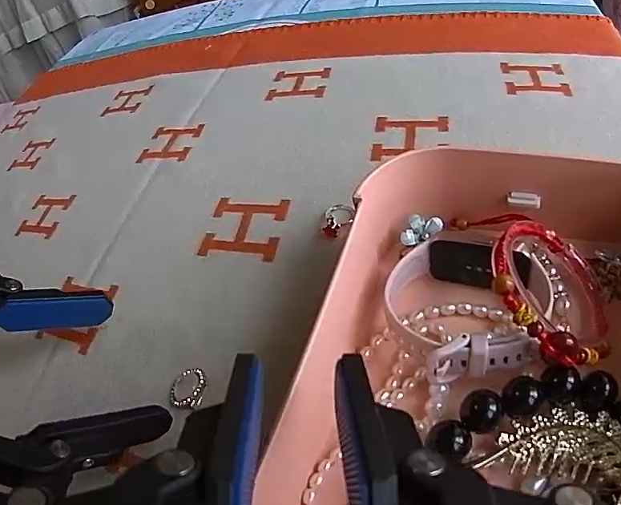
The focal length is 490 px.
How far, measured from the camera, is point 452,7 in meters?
0.40

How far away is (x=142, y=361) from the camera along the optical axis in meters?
0.22

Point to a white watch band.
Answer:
(464, 349)

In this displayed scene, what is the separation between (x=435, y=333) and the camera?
0.19m

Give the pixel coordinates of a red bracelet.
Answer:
[550, 281]

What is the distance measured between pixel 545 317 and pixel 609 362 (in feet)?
0.15

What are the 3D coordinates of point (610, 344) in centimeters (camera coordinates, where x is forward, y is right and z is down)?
(16.6, 11.9, 3.7)

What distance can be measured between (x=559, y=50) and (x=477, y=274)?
0.780 feet

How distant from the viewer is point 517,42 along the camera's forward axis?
0.34 metres

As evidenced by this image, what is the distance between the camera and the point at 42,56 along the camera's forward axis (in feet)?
4.48

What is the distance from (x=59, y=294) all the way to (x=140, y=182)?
0.14 m

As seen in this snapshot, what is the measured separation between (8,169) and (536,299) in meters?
0.45

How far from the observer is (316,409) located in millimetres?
161

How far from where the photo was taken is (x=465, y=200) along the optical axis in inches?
8.24

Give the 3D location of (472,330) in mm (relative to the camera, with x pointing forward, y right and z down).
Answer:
(188, 65, 32)

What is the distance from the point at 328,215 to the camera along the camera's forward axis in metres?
0.25

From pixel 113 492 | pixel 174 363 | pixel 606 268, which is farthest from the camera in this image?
pixel 174 363

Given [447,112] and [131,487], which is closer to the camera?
[131,487]

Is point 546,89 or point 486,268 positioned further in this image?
point 546,89
